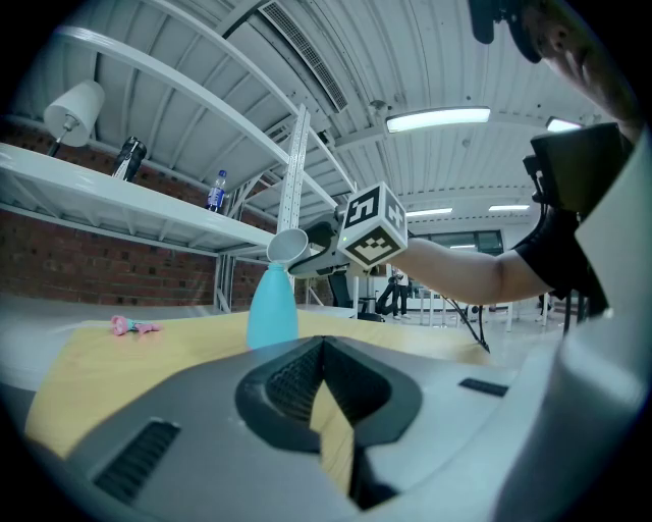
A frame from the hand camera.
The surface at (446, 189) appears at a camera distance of 2656 millimetres.
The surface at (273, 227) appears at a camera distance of 1413 millimetres.
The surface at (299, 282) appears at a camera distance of 1708 millimetres.
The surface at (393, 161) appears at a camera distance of 2212 millimetres.
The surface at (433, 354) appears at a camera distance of 205 millimetres.
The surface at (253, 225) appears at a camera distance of 1215 millimetres.
